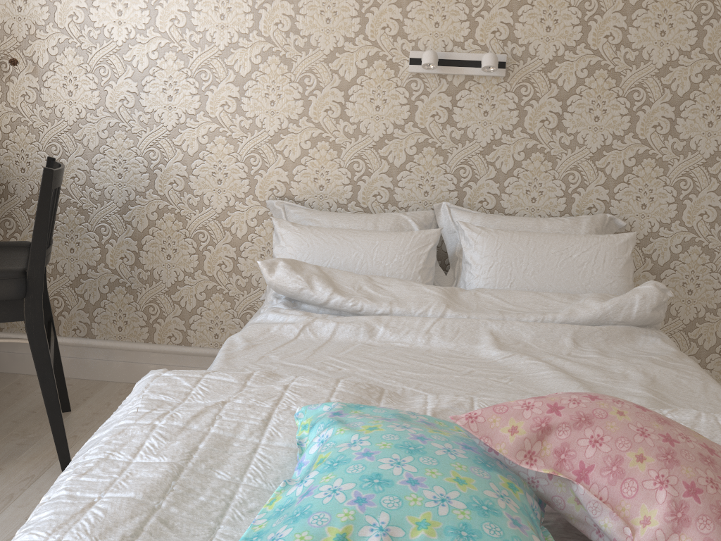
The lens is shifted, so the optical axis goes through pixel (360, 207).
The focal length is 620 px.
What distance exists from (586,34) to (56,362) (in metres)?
2.07

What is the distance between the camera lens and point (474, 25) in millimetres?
2099

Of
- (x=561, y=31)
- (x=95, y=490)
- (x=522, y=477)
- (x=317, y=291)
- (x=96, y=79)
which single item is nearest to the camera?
(x=522, y=477)

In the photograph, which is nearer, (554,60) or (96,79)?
(554,60)

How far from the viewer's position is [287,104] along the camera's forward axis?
86.0 inches

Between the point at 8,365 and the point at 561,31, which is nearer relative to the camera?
the point at 561,31

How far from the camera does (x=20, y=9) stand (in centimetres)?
222

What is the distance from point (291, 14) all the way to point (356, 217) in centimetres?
74

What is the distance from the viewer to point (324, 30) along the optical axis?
2.14 metres

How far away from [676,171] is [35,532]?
2.06 metres

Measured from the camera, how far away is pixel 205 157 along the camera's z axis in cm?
223

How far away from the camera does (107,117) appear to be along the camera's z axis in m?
2.24

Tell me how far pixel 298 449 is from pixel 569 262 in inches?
48.9

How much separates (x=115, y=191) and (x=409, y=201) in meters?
1.08

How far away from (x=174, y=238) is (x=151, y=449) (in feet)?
4.77

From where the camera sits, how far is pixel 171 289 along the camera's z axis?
2305 millimetres

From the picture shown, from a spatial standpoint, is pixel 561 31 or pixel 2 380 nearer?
pixel 561 31

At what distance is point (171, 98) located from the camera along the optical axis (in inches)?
87.2

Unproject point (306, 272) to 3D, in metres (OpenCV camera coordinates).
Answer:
(-0.15, 0.18, 1.72)

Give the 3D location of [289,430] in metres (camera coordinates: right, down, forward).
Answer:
(-0.11, 0.34, 0.96)

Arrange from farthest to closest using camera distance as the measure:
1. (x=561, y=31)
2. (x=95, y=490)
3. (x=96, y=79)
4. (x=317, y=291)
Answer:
(x=96, y=79)
(x=561, y=31)
(x=317, y=291)
(x=95, y=490)

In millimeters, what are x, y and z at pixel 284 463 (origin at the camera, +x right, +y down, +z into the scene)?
(-110, 368, 897)

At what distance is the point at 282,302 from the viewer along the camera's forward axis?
1739 mm
